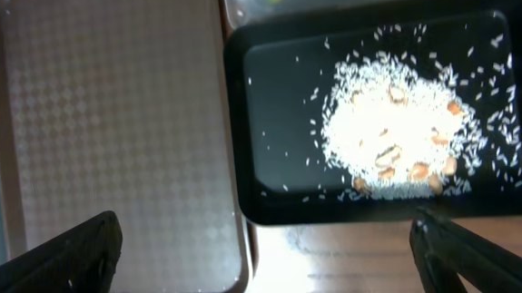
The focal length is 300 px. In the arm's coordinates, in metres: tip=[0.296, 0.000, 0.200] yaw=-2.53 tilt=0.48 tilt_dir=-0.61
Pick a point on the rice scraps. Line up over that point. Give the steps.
Rice scraps: at (398, 134)
Where the gripper would land: (297, 167)
Error right in the picture ~ 0.097 m
Error up in the picture ~ 0.034 m
Picture right, in the arm's axes = (cos(yaw), sin(yaw)) = (cos(-2.53), sin(-2.53)) = (-0.819, -0.574)
Picture up, in the arm's axes = (-sin(yaw), cos(yaw)) = (0.574, -0.819)
Move = error right * picture right + error up * picture up = 0.097 * (-0.819, -0.574) + 0.034 * (0.574, -0.819) = (-0.060, -0.084) m
Goal = tip + move = (0.296, 0.000) + (-0.060, -0.084) = (0.236, -0.084) m
Length of the move = sqrt((-0.060)**2 + (-0.084)**2) = 0.103 m
Lined up before the move (within 0.02 m)? 0.103 >= 0.02, so no
